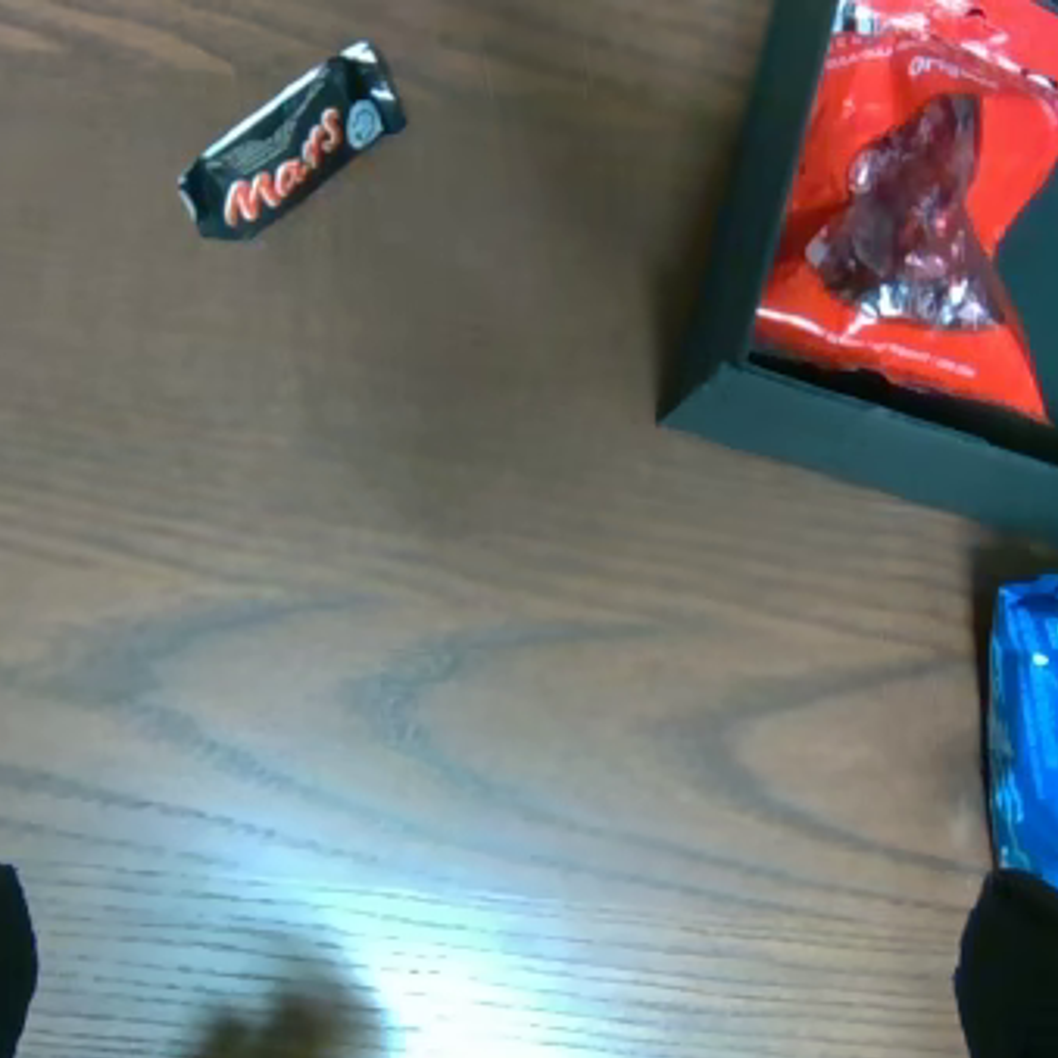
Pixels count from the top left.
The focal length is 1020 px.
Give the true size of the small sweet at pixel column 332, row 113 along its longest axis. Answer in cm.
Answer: 8.2 cm.
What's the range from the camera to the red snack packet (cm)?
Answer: 32.9 cm.
